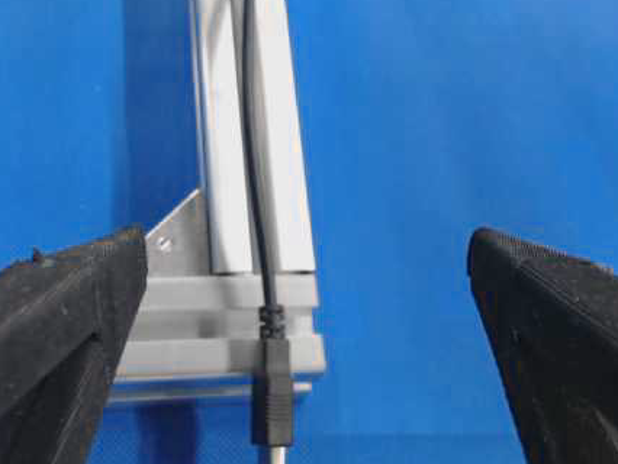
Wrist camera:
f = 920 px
[request] What's the depth to the spot at pixel (369,48), in mm? A rough figure will do. Use a full sentence.
[reply] The scene depth at the spot at pixel (369,48) is 345 millimeters.
[request] Which of the spot at pixel (443,93) and the spot at pixel (139,274) is at the front, depth-wise? Use a full sentence.
[reply] Of the spot at pixel (443,93) and the spot at pixel (139,274), the camera is closer to the spot at pixel (139,274).
[request] Pick the nearer of the spot at pixel (486,380) and the spot at pixel (7,293). Use a full sentence.
[reply] Of the spot at pixel (7,293) and the spot at pixel (486,380), the one nearer the lens is the spot at pixel (7,293).
